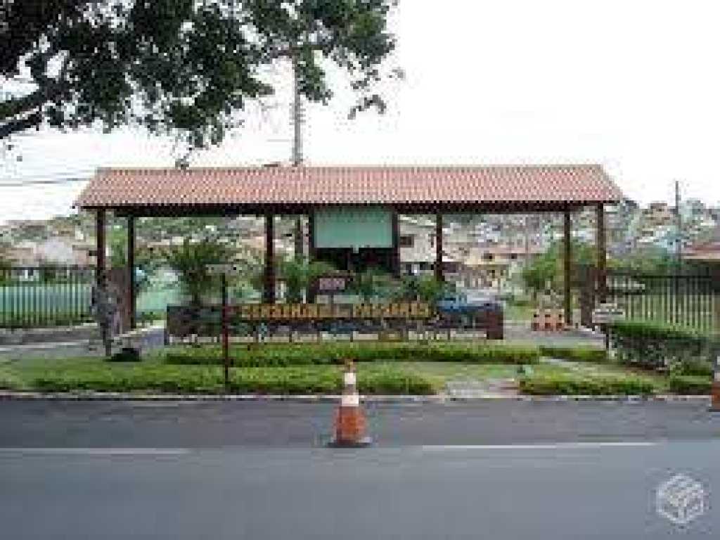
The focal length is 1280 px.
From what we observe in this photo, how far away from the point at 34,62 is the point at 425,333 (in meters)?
12.0

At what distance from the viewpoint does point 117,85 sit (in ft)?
59.4

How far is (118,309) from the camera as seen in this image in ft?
90.6

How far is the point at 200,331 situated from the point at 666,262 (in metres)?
30.8

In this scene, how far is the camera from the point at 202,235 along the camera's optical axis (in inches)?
1244

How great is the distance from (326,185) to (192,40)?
15.1m

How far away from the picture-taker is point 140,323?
121 ft

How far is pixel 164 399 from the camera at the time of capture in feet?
60.4

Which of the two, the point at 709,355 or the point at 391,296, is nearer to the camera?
the point at 709,355

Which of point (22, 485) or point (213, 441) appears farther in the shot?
point (213, 441)

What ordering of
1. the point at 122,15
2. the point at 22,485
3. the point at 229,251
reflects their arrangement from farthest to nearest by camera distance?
the point at 229,251 → the point at 122,15 → the point at 22,485

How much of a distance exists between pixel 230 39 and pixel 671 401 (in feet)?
27.0

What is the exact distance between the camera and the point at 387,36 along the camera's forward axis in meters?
19.7

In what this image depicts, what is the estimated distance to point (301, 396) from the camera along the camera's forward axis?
18.3 m

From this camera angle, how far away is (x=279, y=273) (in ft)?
101

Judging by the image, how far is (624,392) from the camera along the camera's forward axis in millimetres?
18516

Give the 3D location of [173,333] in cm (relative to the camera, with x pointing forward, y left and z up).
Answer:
(2778, 405, -138)

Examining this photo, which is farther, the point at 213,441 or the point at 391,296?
the point at 391,296

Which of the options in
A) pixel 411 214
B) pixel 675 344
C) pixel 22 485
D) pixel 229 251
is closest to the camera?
pixel 22 485

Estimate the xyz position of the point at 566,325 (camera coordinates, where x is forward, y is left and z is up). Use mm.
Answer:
(33156, -5346, -1430)

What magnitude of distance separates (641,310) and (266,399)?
44.1ft

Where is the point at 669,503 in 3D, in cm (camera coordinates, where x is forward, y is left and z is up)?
(1003, -242, -183)

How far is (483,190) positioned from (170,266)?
338 inches
